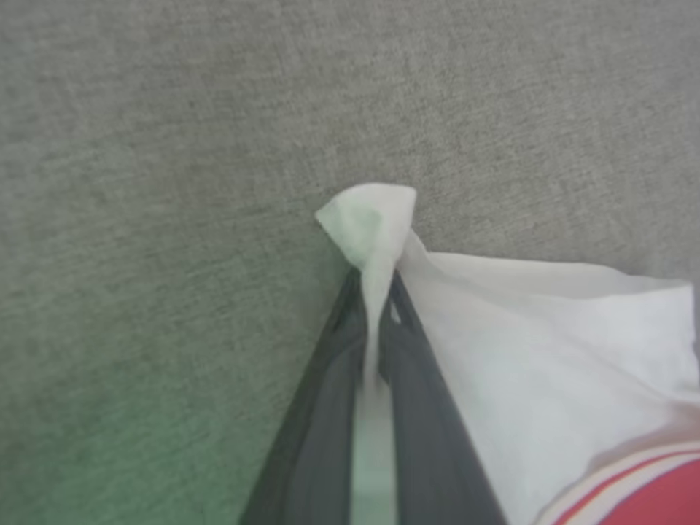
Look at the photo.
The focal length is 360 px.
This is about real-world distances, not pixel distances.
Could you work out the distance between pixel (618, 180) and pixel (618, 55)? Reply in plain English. Best guess: 0.034m.
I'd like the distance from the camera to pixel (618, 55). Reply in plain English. It's 0.087m away.
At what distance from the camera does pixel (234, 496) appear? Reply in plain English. Looks like 0.082m.
